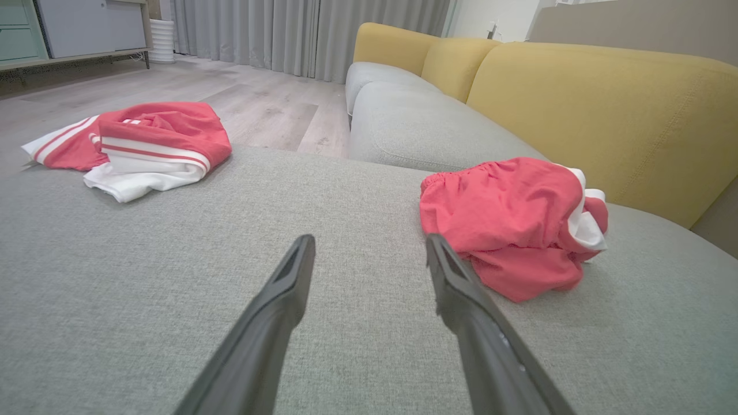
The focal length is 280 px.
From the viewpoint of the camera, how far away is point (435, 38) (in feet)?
8.212

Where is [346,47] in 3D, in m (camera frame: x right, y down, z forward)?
(-0.266, -2.016, 3.248)

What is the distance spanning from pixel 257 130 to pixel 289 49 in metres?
2.279

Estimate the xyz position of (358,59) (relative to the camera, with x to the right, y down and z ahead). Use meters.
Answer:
(-0.101, -1.528, 2.643)

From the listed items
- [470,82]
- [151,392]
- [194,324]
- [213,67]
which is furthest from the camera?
[213,67]

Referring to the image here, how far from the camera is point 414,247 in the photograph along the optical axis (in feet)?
0.853

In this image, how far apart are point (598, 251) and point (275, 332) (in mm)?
271

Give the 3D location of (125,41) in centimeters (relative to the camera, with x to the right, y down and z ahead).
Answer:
(-179.8, -132.5, 197.0)

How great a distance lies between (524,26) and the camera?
5.378ft

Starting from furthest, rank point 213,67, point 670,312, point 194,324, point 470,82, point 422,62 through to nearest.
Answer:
point 213,67 → point 422,62 → point 470,82 → point 670,312 → point 194,324

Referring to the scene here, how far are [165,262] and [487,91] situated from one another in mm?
1515

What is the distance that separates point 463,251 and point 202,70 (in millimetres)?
3199

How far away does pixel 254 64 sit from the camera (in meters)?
3.289

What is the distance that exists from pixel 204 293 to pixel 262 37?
3823 millimetres

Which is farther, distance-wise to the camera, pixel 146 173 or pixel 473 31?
pixel 473 31

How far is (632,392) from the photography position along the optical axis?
184 mm

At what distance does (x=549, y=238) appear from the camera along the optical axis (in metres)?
0.212

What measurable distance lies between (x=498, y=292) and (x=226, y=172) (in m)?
0.309

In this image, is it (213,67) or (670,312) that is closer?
(670,312)

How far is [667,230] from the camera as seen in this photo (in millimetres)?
455

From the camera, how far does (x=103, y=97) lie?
5.038 ft

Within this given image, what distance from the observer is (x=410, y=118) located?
0.813m

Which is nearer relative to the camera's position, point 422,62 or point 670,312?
point 670,312
